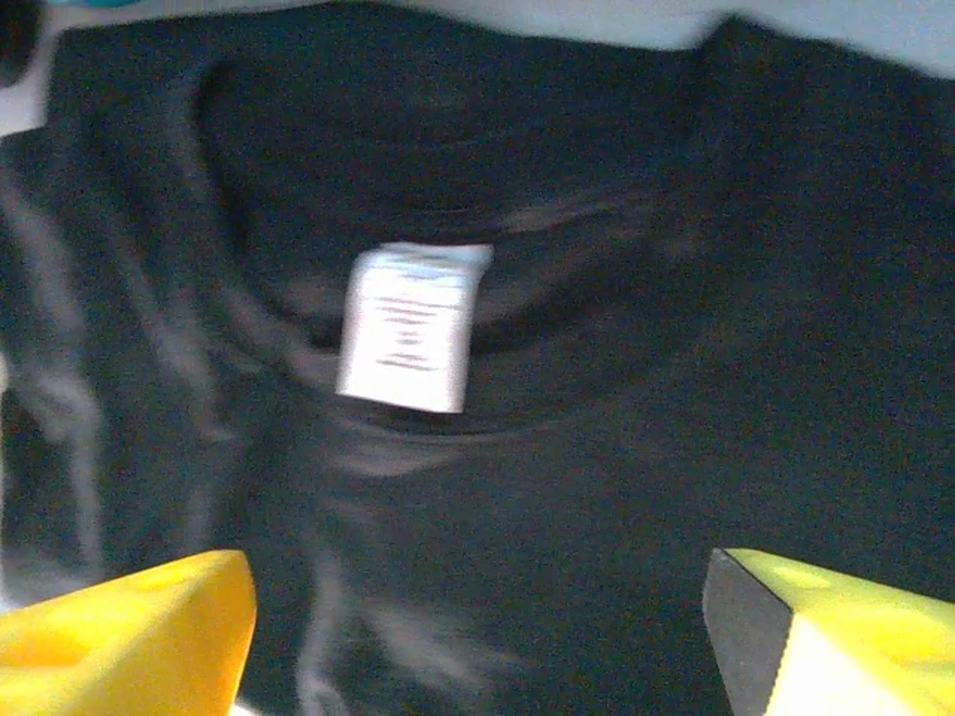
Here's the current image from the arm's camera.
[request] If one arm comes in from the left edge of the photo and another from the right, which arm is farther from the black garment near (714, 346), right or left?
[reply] left
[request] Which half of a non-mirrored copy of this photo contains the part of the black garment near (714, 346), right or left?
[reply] right
